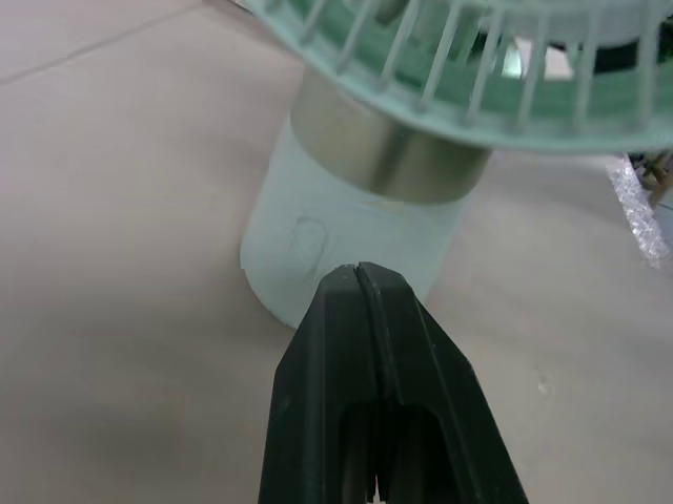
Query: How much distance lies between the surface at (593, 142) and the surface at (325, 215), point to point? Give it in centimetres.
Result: 8
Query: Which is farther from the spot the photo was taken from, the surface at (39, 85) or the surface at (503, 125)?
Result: surface at (39, 85)
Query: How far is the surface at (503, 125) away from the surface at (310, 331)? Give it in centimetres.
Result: 5
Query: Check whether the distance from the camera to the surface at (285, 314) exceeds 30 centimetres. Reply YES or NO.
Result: NO
